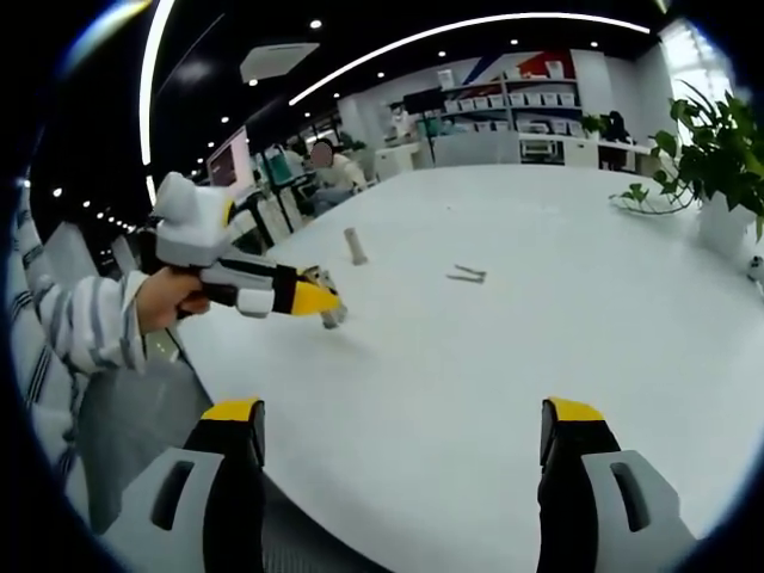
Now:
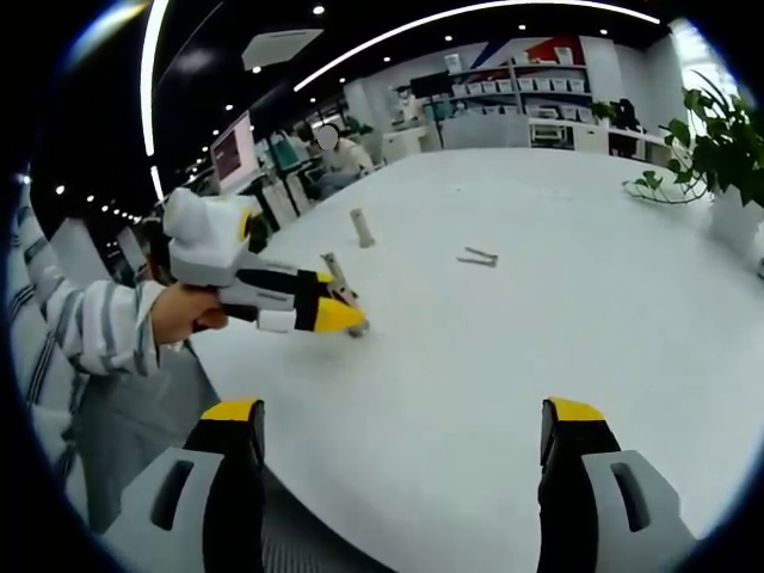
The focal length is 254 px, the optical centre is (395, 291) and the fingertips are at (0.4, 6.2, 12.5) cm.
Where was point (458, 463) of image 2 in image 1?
[453, 467]
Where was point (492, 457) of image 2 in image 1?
[487, 462]
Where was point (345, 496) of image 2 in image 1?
[342, 498]
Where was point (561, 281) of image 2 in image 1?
[548, 294]
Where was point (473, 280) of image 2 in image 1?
[463, 295]
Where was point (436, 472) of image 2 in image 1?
[430, 475]
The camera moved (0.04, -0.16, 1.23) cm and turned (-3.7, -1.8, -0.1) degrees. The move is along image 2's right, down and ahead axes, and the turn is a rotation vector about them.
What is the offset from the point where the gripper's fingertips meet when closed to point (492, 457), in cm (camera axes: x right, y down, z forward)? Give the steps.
Match in image 1: (487, 462)
Lens distortion: large, but it has little effect on this depth
With the camera's turn undone = (487, 462) rotated by (3.7, 1.8, 0.1) degrees = (492, 441)
Disparity in y = 441 - 457 = -16 px
Pixels from centre = 441 - 291 = 150 px
Depth = (focal length * move down - pixels from centre * move ahead) / disparity = (254 * (-0.16) - 150 * 1.23) / (-16) = (-40.64 - 184.5) / (-16) = -225.14 / (-16) = 14.1 cm
Right of the camera ≈ 6.9 cm
Down from the camera ≈ 11.7 cm
Offset = (right, down, depth) - fingertips = (6.9, 11.7, 14.1) - (0.4, 6.2, 12.5) = (6.5, 5.5, 1.6) cm
If I closed now, would that point be between the fingertips? no
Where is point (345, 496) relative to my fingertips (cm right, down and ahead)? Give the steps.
Match in image 1: (342, 498)
Lens distortion: too large to triangulate
Depth by eye ≈ 13.5 cm
Right of the camera ≈ -3.5 cm
Down from the camera ≈ 14.7 cm
Offset = (right, down, depth) - fingertips = (-3.5, 14.7, 13.5) - (0.4, 6.2, 12.5) = (-3.9, 8.5, 1.0) cm
If I closed now, would that point be between the fingertips? no
